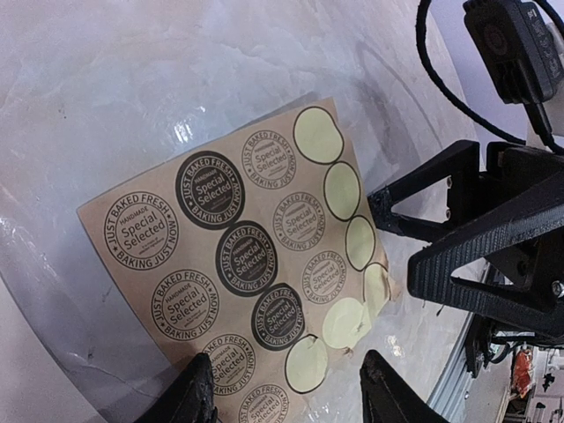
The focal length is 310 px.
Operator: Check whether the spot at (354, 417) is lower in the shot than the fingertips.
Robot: yes
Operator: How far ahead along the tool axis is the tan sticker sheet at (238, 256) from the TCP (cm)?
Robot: 3.0 centimeters
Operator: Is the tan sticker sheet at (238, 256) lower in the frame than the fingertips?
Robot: no
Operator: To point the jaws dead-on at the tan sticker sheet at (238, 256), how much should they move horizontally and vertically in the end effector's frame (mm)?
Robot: 17 millimeters to the left and 25 millimeters up
